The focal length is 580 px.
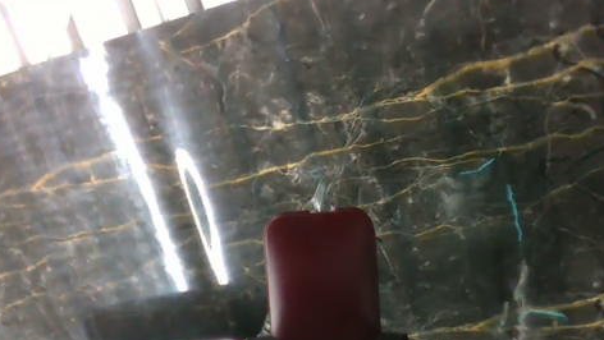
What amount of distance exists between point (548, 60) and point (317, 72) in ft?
0.380

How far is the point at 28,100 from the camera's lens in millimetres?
362

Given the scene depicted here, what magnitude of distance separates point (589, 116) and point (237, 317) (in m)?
0.243

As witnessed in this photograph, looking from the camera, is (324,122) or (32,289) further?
(32,289)

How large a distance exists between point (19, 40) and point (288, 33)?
6.41 inches

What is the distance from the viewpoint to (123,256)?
0.385 m

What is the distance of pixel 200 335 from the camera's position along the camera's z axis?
1.287ft

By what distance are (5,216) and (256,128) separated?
7.56 inches

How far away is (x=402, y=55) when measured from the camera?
0.966 ft

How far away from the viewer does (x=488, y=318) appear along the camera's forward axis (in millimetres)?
333

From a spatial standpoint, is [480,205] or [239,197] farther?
[239,197]

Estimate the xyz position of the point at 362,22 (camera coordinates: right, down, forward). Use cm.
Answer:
(3.1, -7.5, 29.4)

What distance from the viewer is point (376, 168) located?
1.046 feet

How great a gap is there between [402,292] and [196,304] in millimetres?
137

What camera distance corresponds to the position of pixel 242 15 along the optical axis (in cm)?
31.0

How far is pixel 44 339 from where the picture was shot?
42.9 cm

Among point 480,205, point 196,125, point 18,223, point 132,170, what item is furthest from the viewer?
point 18,223

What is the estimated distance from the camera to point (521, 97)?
28.6 cm

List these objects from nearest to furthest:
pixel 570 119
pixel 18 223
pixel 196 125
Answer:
1. pixel 570 119
2. pixel 196 125
3. pixel 18 223

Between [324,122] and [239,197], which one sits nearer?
[324,122]

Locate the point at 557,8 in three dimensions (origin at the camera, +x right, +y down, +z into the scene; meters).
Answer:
(0.120, -0.076, 0.268)

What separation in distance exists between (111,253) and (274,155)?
137 millimetres

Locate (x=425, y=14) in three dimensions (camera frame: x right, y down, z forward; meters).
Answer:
(0.061, -0.077, 0.285)
